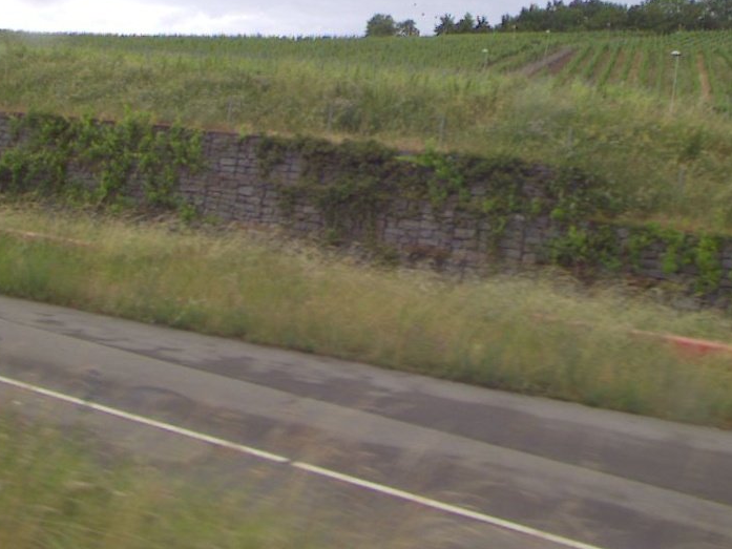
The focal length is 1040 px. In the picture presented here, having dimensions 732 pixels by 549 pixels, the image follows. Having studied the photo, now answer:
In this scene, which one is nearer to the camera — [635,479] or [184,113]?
[635,479]

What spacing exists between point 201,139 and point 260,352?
13.1m

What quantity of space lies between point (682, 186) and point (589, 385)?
33.4 feet

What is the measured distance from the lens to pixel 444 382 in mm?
11515

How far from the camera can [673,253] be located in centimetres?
1867

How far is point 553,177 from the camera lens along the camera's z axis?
20.5 metres

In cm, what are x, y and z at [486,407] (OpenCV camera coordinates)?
(120, 127, 1039)

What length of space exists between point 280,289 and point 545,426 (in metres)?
4.82

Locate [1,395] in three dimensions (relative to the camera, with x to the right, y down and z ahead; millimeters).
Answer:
(-2877, 917, 8150)

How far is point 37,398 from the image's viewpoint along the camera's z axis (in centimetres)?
819

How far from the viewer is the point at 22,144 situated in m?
26.3

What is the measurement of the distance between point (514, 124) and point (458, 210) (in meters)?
3.14

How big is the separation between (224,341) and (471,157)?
10175 mm

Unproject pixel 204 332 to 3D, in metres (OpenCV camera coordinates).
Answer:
(-1.96, 0.67, 12.58)

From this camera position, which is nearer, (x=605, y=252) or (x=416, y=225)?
(x=605, y=252)

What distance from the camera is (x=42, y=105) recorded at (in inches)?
1078

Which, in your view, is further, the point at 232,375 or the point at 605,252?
the point at 605,252

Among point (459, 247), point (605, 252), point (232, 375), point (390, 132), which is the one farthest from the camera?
point (390, 132)

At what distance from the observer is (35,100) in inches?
1054

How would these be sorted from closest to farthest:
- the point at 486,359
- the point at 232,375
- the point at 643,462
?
the point at 643,462, the point at 232,375, the point at 486,359

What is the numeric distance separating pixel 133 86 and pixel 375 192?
10070mm

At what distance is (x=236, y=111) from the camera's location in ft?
86.1

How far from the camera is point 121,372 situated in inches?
380
